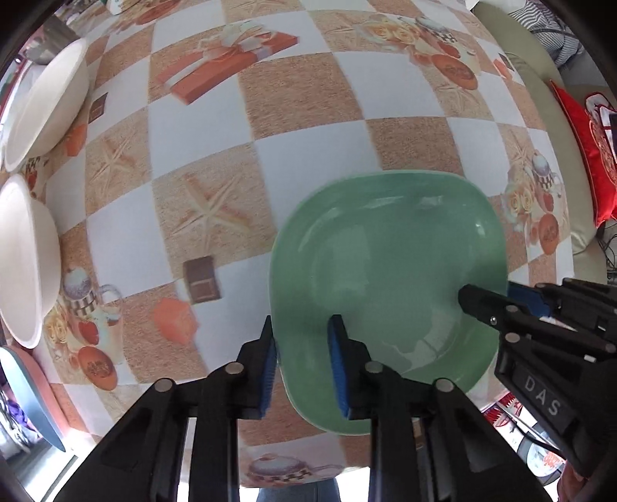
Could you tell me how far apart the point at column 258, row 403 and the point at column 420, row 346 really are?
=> roughly 124 mm
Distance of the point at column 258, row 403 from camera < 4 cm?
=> No.
